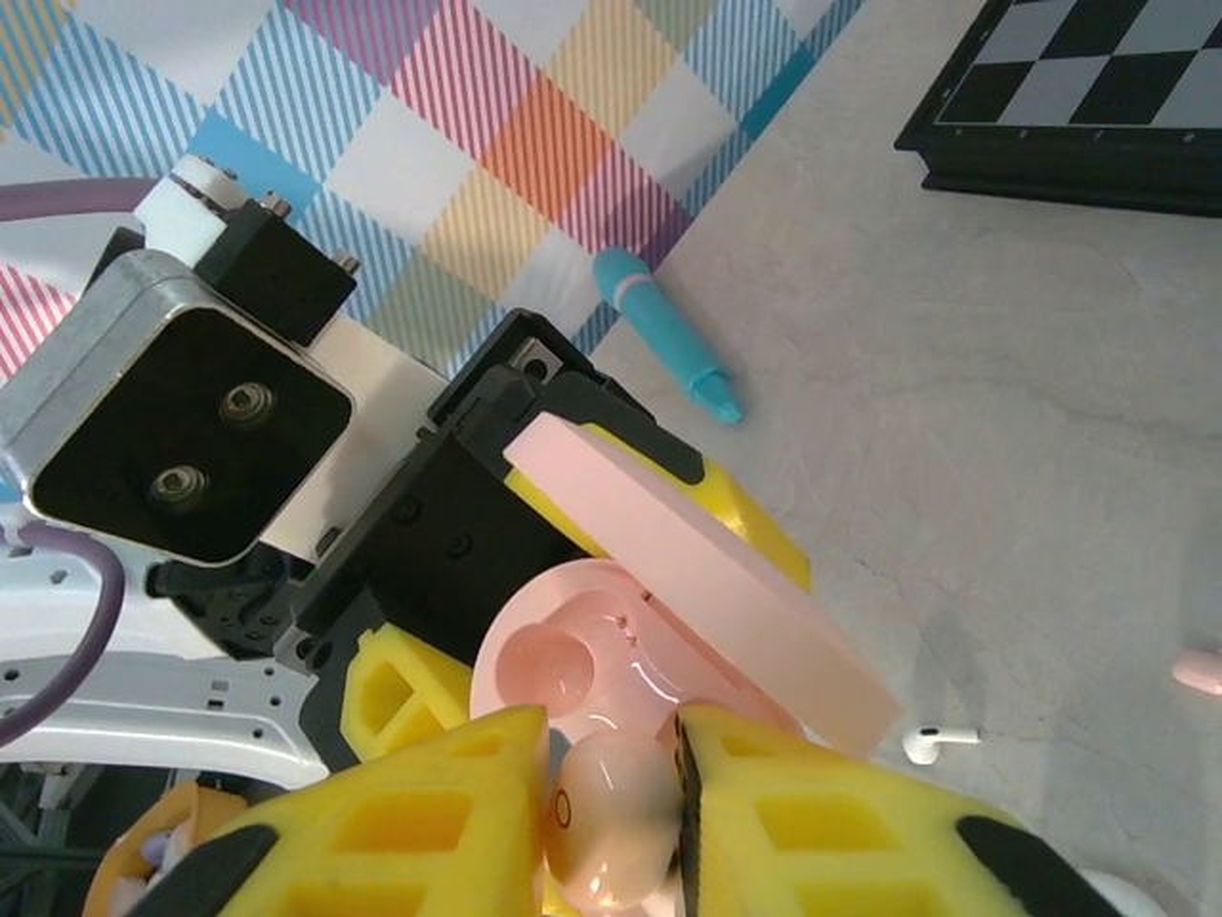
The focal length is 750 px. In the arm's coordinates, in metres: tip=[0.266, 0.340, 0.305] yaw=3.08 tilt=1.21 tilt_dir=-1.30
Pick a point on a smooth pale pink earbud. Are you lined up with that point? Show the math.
Smooth pale pink earbud: at (613, 820)
Where the gripper would land if it went straight down: (614, 744)
Error right in the image ≈ 0.008 m
Error up in the image ≈ -0.011 m
Image right, in the arm's axes = (cos(yaw), sin(yaw)) = (cos(3.08), sin(3.08)) = (-0.998, 0.062)
Image up, in the arm's axes = (-sin(yaw), cos(yaw)) = (-0.062, -0.998)
Move = error right × image right + error up × image up = 0.008 × (-0.998, 0.062) + (-0.011) × (-0.062, -0.998) = (-0.007, 0.011) m
Goal = tip + move = (0.266, 0.340) + (-0.007, 0.011) = (0.259, 0.351) m
Distance to move = √((-0.007)² + 0.011²) = 0.013 m
Lined up (within 0.02 m)? 0.013 < 0.02, so yes
